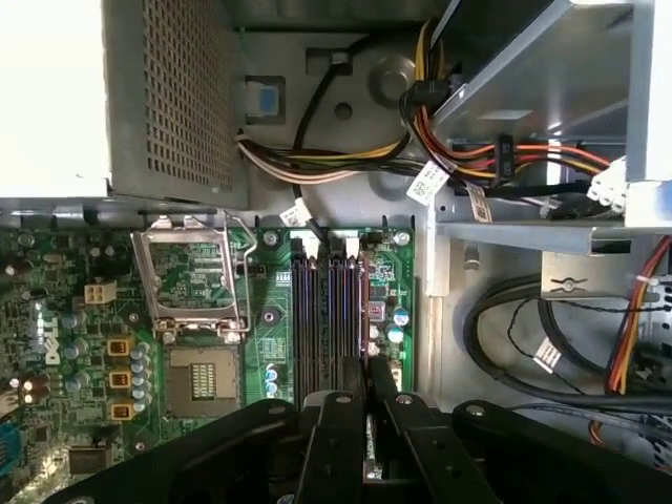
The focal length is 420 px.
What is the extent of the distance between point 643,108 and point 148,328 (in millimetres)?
233

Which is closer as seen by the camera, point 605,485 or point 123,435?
point 605,485

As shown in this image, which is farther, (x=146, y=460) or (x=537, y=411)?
(x=537, y=411)

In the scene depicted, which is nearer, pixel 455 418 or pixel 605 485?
pixel 605 485

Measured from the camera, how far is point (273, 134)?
0.231m

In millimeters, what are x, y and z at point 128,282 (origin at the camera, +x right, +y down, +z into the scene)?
(-115, 14, 227)

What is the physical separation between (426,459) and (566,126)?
17.2 centimetres

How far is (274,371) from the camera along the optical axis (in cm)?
23.4

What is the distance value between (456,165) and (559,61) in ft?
0.285

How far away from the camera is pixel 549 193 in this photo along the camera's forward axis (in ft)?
0.710

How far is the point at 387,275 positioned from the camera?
23.1 cm

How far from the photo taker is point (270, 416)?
108mm

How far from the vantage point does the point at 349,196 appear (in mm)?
236

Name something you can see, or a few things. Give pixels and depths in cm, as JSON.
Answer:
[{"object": "open processor socket", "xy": [190, 277], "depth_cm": 22.8}]

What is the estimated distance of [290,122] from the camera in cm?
23.1

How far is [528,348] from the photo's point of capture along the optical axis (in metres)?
0.251

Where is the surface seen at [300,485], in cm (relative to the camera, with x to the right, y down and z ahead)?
(-0.7, 4.1, 7.5)

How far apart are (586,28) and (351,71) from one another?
15.6 cm
